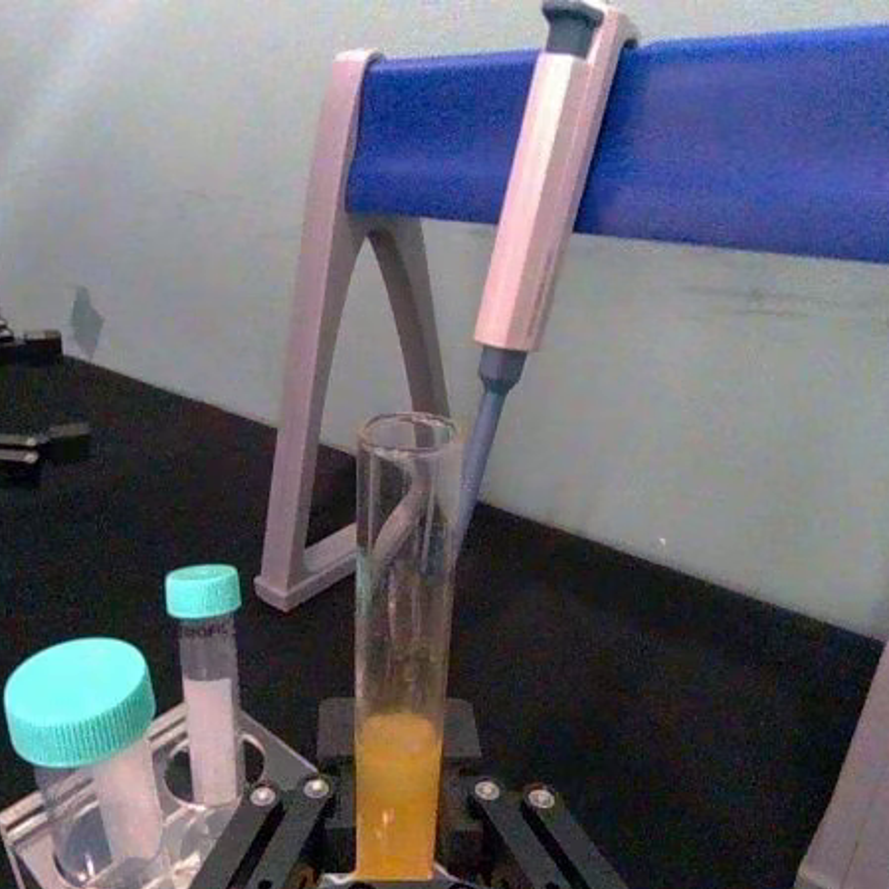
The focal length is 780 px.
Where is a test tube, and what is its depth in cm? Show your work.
Location: (389, 777)
Endpoints: (357, 646), (448, 647)
Size in the image = √((448 − 357)² + (647 − 646)²) = 91 px
Actual size ≈ 1.5 cm
Depth = focal length × actual size ÷ size in the image = 780 × 1.5 ÷ 91 = 12.9 cm
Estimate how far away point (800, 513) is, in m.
0.395
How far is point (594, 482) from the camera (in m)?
0.468
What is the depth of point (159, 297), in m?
0.712
